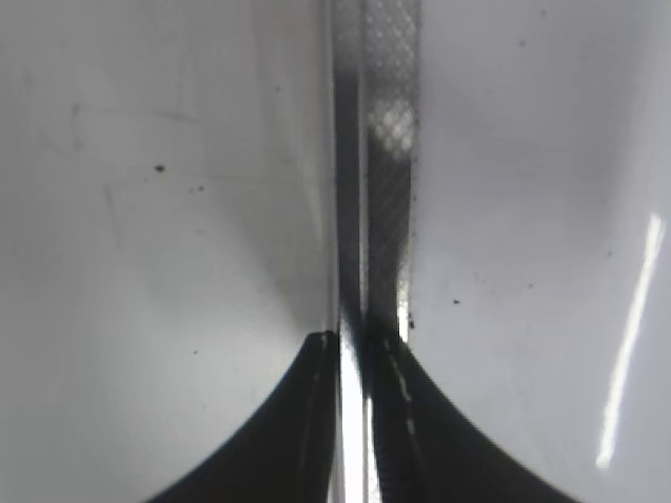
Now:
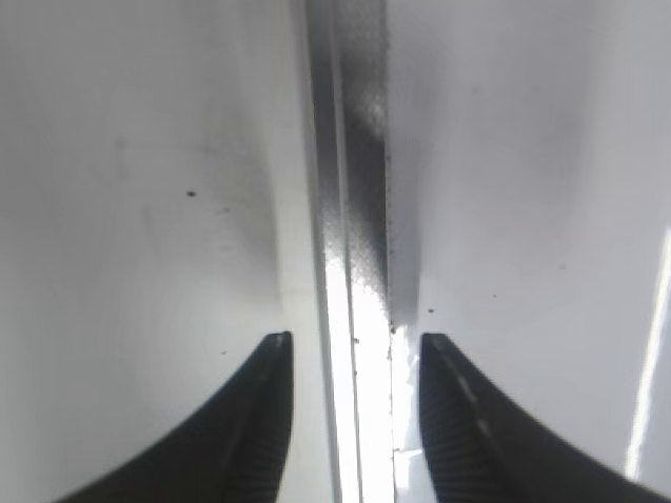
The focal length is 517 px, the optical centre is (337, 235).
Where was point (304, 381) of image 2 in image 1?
hidden
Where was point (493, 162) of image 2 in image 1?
[528, 125]
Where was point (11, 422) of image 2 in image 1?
out of view
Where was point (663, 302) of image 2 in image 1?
out of view
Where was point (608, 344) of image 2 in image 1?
[644, 342]
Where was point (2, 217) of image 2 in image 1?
out of view
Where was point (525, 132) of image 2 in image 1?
[569, 87]
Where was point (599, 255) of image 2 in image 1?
[644, 239]
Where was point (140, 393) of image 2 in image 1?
[95, 399]
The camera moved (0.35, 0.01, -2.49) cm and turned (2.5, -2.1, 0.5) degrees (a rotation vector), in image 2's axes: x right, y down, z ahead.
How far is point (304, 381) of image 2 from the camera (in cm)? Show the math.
In image 1: hidden, so can't triangulate
Depth by eye: about 15.9 cm
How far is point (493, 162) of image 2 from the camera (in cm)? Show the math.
In image 1: (528, 125)
Lens distortion: small
Corrected for the turn = (528, 125) rotated by (-2.5, 2.1, -0.5) degrees = (547, 145)
Disparity in x = 547 - 493 = 54 px
Pixels from centre = 547 - 337 = 210 px
Depth = (focal length * move right - pixels from centre * move ahead) / disparity = (517 * 0.35 - 210 * (-2.49)) / 54 = (180.95 - (-522.9)) / 54 = 703.85 / 54 = 13.0 cm
